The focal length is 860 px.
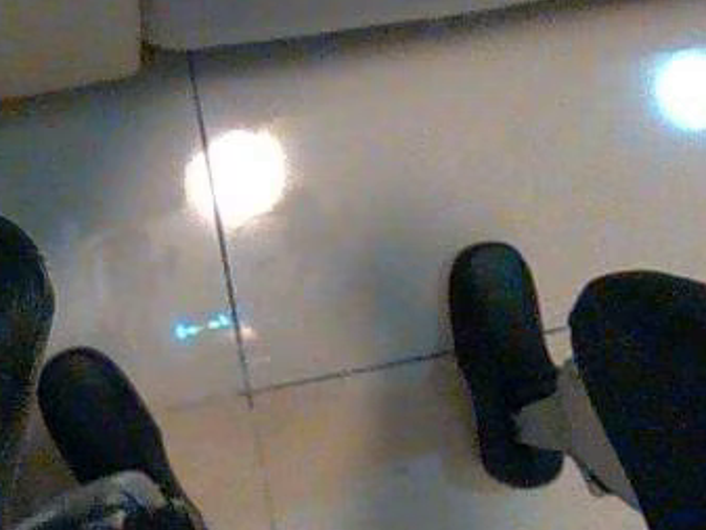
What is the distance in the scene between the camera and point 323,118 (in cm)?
65.4

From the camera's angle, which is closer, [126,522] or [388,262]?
[126,522]

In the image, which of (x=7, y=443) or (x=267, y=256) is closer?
(x=7, y=443)

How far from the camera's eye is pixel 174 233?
0.634 m

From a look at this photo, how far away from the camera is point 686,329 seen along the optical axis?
8.9cm

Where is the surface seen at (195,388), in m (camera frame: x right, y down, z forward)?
(-0.118, 0.094, 0.643)

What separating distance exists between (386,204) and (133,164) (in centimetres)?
19.6

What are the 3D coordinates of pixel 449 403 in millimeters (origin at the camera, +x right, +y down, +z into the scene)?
(74, 108, 693)

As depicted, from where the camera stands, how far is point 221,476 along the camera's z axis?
650 mm

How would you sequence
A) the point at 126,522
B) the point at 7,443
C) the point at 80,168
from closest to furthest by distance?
1. the point at 7,443
2. the point at 126,522
3. the point at 80,168

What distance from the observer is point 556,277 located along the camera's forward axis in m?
0.709

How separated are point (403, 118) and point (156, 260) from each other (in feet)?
0.718

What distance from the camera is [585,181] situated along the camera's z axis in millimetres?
709

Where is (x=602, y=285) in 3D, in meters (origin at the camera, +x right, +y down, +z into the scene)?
(0.029, 0.002, 0.104)

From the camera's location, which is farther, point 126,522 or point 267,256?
point 267,256

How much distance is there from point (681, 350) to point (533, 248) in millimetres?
624

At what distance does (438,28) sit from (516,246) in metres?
0.181

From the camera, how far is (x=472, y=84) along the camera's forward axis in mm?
679

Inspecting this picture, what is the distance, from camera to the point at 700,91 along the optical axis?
0.728 m

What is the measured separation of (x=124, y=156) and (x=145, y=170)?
0.019 metres

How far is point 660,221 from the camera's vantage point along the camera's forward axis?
2.387 ft

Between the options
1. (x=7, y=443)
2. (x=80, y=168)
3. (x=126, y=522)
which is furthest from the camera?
(x=80, y=168)

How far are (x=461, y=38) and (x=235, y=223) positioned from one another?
0.745ft
